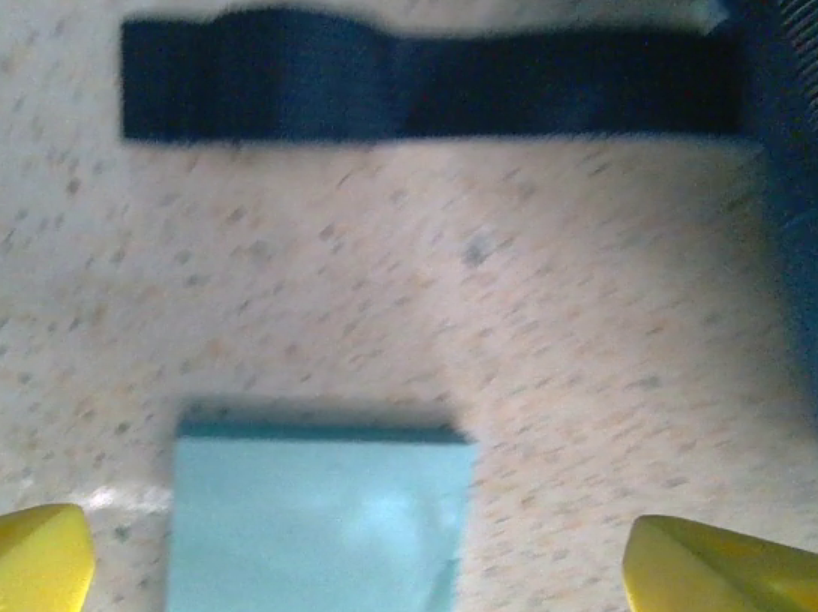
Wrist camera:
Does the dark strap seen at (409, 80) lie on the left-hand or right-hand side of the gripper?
Hmm, right.

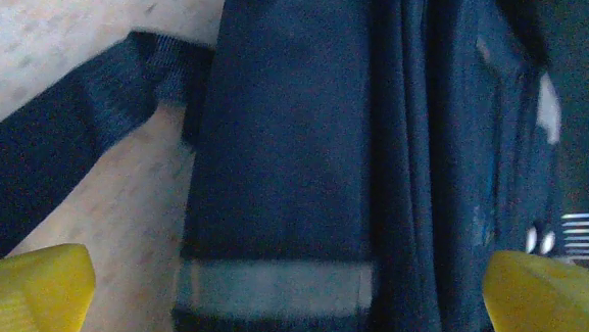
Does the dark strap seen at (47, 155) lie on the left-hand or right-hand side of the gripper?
Hmm, left.

